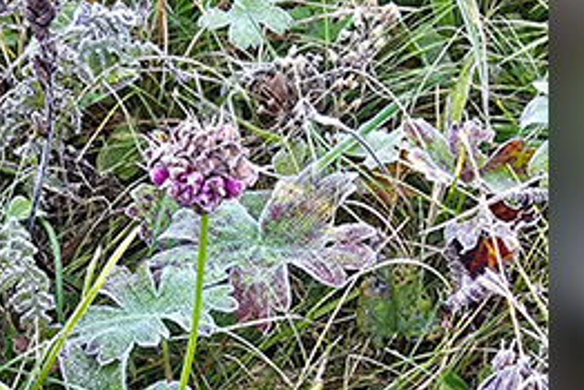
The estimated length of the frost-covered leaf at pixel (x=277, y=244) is 6 cm.
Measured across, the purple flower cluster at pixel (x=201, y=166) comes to 3 cm.
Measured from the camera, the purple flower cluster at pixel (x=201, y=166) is 38 cm away.
